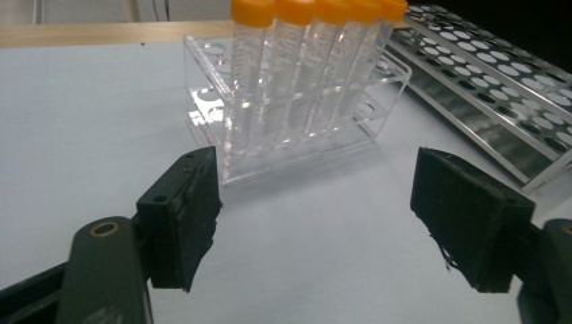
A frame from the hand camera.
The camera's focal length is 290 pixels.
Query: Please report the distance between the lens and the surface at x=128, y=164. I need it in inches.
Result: 8.1
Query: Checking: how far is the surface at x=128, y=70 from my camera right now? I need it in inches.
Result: 11.1
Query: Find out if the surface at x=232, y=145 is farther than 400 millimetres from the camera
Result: No.
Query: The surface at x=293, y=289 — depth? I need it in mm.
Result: 165
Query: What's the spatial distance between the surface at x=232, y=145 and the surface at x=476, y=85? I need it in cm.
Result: 26.0
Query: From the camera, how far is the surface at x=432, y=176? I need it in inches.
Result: 3.5
